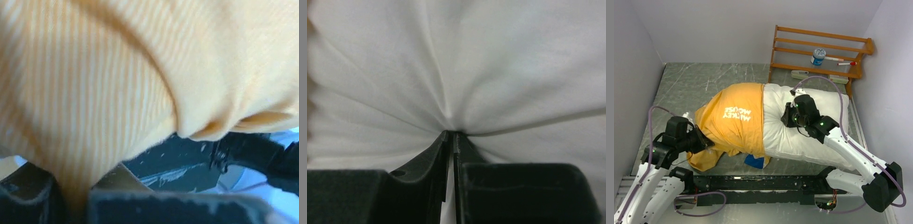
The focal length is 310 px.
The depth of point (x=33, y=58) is 0.093 meters.
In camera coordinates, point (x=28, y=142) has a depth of 0.095 meters.
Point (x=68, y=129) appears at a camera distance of 0.094 meters.
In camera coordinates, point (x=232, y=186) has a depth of 0.667 meters.
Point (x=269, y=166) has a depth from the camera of 0.564 meters.
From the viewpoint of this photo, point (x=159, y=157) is 0.457 meters away.
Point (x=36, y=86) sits 0.093 meters from the camera.
